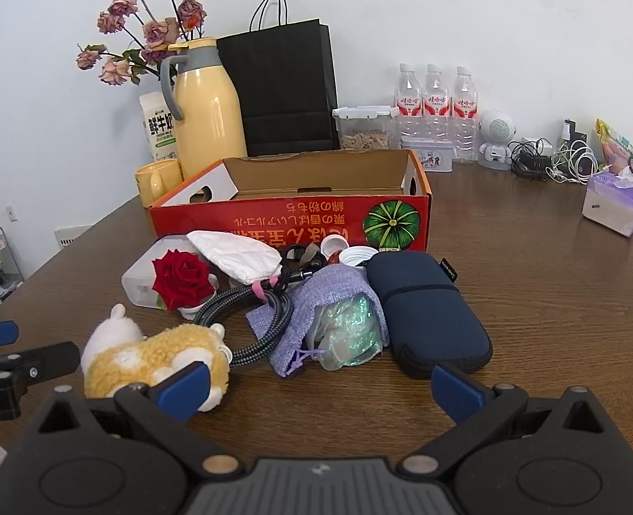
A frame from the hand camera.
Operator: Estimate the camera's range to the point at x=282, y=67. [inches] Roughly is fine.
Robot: It's 25 inches away.
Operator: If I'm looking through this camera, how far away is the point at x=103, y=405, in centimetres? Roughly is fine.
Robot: Roughly 7 centimetres from the viewpoint.
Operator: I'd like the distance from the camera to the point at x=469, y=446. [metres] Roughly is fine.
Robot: Approximately 0.06 metres.
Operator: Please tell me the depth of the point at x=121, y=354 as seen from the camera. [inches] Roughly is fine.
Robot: Roughly 7 inches from the viewpoint.
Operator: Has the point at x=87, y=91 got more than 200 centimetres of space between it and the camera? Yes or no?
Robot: no
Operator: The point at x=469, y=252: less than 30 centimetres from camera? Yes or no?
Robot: no
